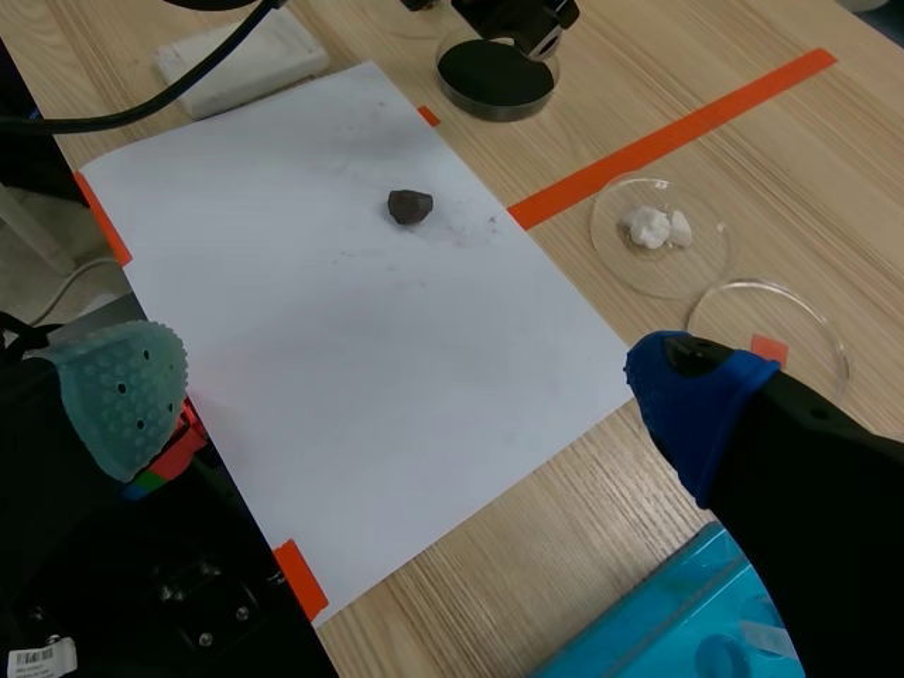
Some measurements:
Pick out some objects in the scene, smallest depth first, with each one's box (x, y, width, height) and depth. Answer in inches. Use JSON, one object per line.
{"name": "blue plastic container", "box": [534, 523, 270, 155], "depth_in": 9.4}
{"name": "orange tape strip", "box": [273, 540, 55, 82], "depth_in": 9.9}
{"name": "white paper sheet", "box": [83, 64, 546, 559], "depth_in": 11.9}
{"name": "orange tape strip", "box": [75, 172, 58, 95], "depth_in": 12.5}
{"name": "orange tape strip", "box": [750, 333, 38, 36], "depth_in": 12.7}
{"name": "dark brown rock", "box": [387, 189, 47, 37], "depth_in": 13.0}
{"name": "petri dish lid", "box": [686, 278, 166, 126], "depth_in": 13.1}
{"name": "white rock", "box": [619, 206, 52, 44], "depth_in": 13.3}
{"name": "petri dish lid", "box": [590, 175, 147, 124], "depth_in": 13.4}
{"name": "white rock", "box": [668, 210, 24, 37], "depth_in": 13.5}
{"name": "orange tape strip", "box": [510, 48, 326, 181], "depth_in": 14.5}
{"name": "white rectangular block", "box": [155, 10, 174, 110], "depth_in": 14.9}
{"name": "black powder dish", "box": [436, 34, 122, 87], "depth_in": 15.6}

